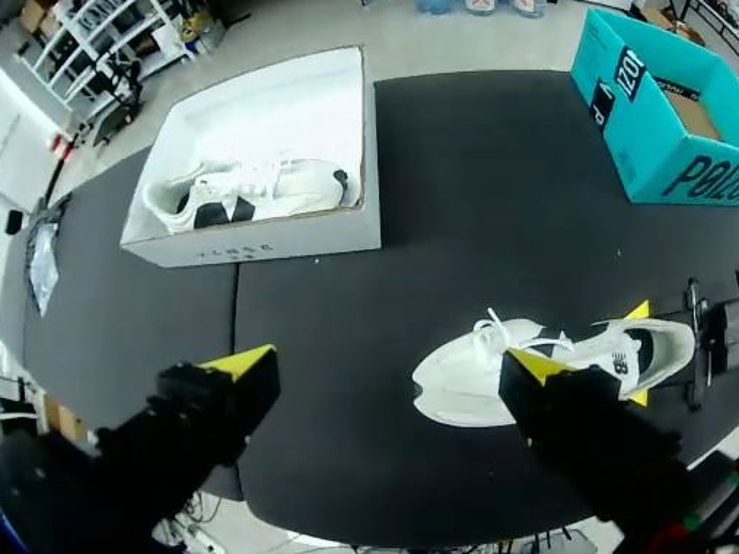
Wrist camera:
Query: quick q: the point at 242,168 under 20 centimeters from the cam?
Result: Nope.
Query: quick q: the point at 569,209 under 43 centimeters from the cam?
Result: Yep.
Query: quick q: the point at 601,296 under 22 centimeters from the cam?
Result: Nope.
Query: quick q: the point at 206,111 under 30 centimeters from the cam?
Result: Nope.
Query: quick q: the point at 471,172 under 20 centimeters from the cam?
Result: Nope.
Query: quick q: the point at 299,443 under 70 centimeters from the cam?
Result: Yep.
